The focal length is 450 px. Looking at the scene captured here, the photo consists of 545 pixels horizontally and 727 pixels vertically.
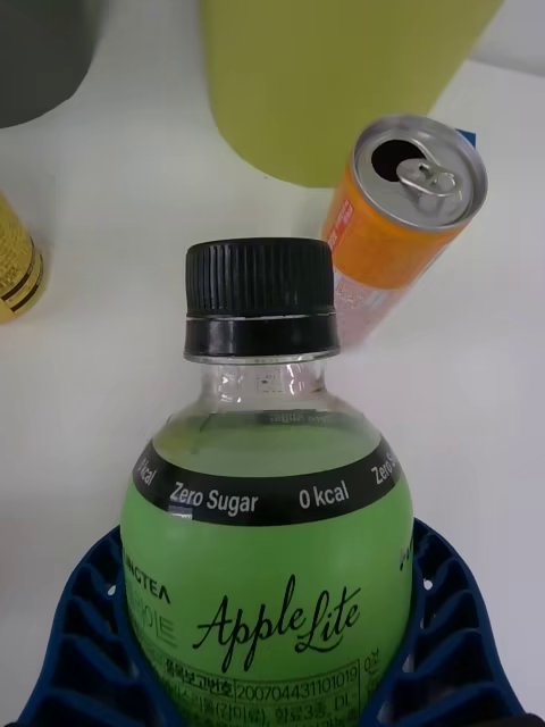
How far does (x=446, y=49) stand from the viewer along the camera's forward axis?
232 millimetres

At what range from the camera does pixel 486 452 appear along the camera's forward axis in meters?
0.273

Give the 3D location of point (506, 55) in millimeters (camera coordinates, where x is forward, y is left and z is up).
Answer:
(379, -203, 266)

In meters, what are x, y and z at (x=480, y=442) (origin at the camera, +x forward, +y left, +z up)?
(0.275, -0.130, -0.048)

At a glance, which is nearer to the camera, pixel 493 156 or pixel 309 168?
pixel 309 168

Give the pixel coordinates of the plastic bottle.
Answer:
(268, 534)

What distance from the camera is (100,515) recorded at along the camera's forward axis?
23.4 centimetres

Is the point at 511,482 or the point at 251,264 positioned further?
the point at 511,482

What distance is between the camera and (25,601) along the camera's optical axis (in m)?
0.217

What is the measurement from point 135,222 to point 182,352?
96mm

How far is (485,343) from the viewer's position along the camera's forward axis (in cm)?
29.7

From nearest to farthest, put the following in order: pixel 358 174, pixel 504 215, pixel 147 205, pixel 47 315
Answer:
pixel 358 174
pixel 47 315
pixel 147 205
pixel 504 215

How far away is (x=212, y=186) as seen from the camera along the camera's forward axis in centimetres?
30.8

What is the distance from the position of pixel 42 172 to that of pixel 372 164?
0.237m

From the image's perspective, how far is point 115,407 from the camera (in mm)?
252

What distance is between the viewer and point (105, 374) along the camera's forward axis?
25.7 cm

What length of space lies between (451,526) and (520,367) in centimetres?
11.8

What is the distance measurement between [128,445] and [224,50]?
229mm
